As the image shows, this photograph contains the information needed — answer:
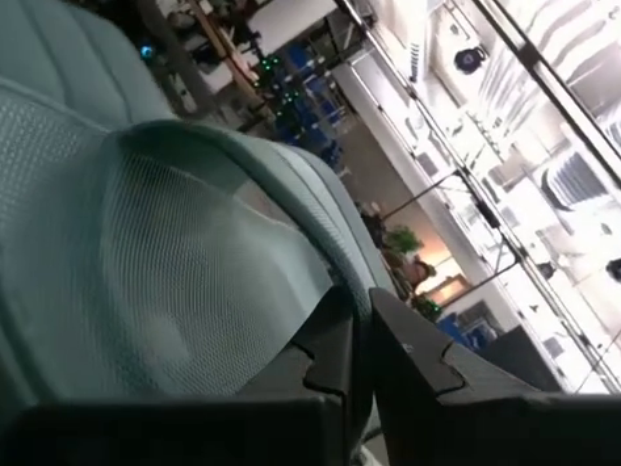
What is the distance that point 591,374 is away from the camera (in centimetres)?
416.5

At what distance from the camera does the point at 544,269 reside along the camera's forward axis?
433.5 centimetres

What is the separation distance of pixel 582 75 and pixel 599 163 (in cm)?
74.2

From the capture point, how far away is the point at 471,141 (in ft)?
15.340

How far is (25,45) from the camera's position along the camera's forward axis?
141 millimetres

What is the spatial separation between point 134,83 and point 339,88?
5.146m

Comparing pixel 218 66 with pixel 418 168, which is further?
pixel 418 168

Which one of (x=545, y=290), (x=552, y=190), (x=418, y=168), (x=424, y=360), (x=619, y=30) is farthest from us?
(x=418, y=168)

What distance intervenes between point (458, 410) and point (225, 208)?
11.6 centimetres

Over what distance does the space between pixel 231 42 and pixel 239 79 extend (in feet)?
1.280

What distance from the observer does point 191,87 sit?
3241mm

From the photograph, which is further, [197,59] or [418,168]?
[418,168]

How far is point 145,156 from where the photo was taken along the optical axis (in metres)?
0.134

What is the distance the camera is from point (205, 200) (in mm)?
147

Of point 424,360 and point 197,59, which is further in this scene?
point 197,59

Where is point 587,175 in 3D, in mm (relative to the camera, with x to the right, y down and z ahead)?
(2239, -466, 3336)

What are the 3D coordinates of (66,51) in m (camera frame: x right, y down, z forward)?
(-0.089, -0.066, 0.158)

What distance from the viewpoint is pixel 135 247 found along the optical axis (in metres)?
0.127

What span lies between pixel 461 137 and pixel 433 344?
5.052 metres

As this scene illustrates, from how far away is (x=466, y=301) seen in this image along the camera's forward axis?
14.419 feet

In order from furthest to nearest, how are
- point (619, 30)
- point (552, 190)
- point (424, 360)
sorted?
point (552, 190) > point (619, 30) > point (424, 360)

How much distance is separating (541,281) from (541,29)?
2584 millimetres

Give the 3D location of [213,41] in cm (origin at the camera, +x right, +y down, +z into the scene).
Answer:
(-71.4, -141.4, 316.2)
